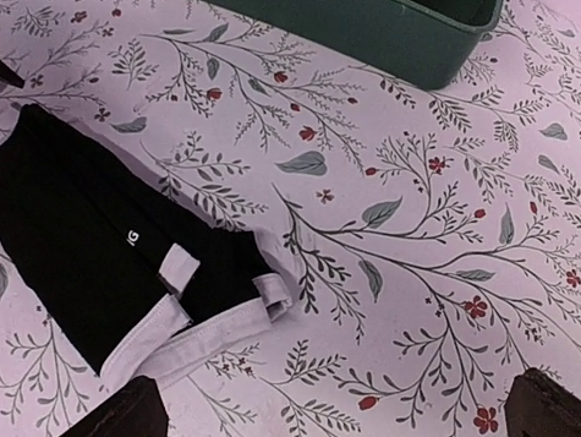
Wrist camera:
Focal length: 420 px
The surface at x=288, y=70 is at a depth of 312 mm.
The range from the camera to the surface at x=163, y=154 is 279 mm.
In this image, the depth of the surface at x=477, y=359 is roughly 237 mm.
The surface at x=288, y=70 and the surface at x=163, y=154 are 117 mm apart.
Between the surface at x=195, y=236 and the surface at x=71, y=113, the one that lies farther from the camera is the surface at x=71, y=113.
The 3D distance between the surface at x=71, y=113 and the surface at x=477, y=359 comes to 339 mm.
